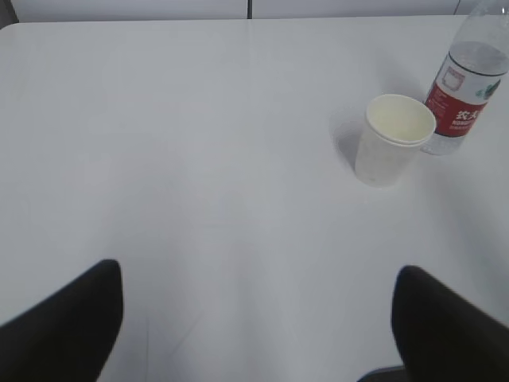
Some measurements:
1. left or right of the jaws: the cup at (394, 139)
right
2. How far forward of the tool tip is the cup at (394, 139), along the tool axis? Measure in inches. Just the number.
10.5
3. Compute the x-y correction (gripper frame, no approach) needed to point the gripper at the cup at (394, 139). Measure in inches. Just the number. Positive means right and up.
(5.1, -1.1)
